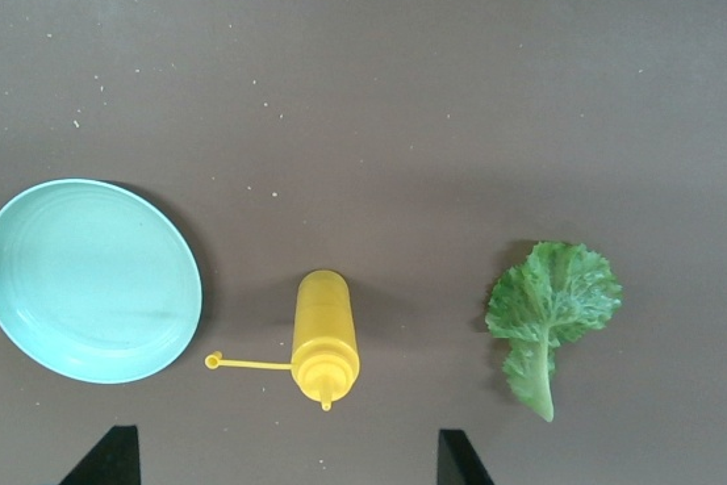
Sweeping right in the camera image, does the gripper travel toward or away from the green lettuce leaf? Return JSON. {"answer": "toward"}
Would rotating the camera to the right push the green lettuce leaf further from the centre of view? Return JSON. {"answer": "no"}
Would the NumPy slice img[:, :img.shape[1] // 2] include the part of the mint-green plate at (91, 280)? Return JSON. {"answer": "yes"}
